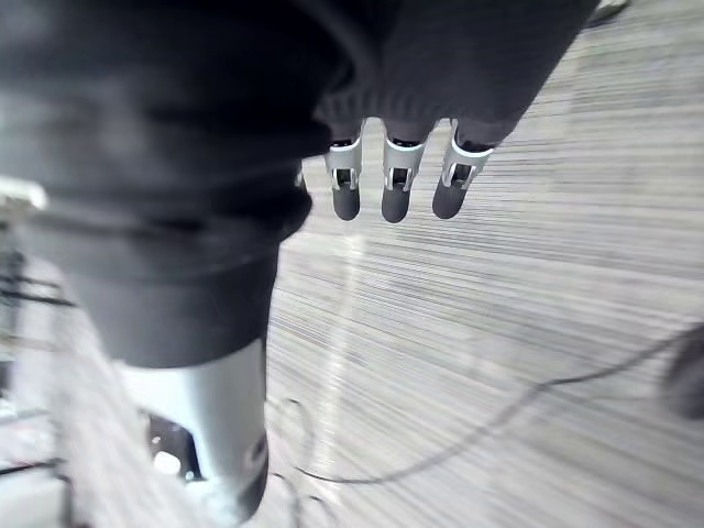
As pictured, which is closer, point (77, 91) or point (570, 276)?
point (77, 91)

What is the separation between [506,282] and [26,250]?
0.631 meters

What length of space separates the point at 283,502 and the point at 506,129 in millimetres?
990

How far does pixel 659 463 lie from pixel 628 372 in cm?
12.3

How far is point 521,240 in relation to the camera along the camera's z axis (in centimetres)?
58.3

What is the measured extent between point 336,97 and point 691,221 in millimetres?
626

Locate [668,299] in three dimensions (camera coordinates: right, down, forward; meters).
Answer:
(0.459, 0.032, 0.464)

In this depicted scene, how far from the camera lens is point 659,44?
49.4 cm

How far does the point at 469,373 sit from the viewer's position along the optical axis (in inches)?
23.82

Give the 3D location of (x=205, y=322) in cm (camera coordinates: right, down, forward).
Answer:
(-2.7, 0.9, 6.6)

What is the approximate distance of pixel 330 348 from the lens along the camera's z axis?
80.5 centimetres

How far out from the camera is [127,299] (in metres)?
0.061

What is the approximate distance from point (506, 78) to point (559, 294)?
569 millimetres

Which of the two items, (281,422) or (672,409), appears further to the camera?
(281,422)

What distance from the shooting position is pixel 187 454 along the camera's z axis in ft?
0.299

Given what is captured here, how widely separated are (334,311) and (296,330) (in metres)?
0.137

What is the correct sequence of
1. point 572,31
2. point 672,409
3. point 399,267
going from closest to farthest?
point 572,31, point 672,409, point 399,267

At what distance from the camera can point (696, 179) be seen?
0.458 metres

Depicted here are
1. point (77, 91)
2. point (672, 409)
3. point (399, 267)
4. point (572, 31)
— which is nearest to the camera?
point (77, 91)

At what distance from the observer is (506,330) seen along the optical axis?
575mm

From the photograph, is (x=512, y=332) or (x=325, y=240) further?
(x=325, y=240)

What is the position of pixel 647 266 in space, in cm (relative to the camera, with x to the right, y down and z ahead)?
(44.5, -1.5, 48.3)

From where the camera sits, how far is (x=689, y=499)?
1.366 feet
